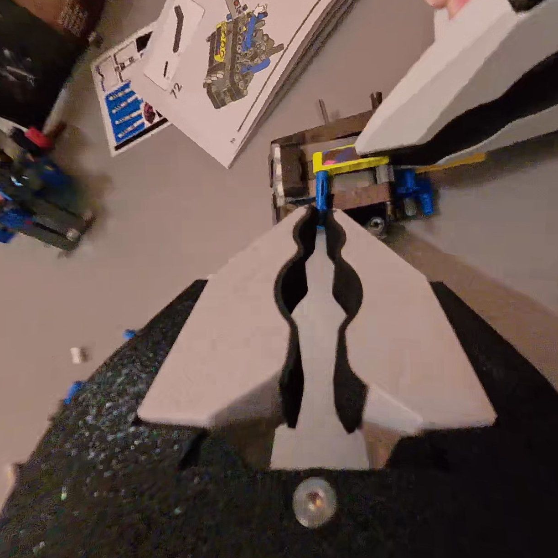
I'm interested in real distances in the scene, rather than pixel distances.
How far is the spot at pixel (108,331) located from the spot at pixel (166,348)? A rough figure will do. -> They're about 0.18 metres apart.
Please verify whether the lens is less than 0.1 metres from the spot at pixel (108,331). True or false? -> false
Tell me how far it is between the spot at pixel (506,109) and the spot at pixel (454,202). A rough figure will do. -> roughly 0.06 metres
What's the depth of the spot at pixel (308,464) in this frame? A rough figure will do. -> The depth is 0.19 metres.
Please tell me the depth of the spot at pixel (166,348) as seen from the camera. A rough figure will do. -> Estimated at 0.08 metres.
